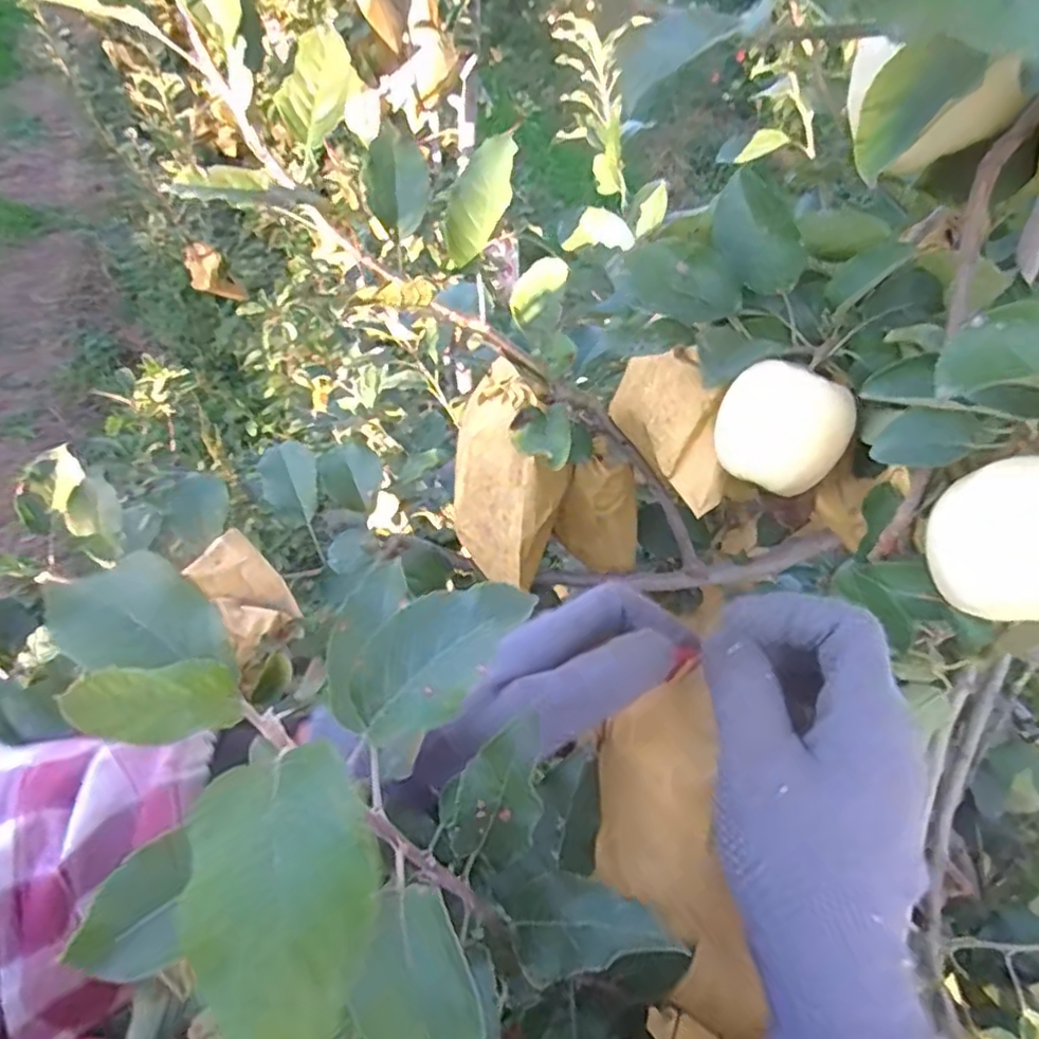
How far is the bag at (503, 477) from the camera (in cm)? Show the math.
Edges: (514, 367), (487, 579)
Actual size: about 13.4 cm
Size in pixels = sqrt((514 - 487)^2 + (579 - 367)^2) = 214 px
Focal length: about 700 px
Depth = focal length * actual size / size in pixels = 700 * 13.4 / 214 = 43.8 cm
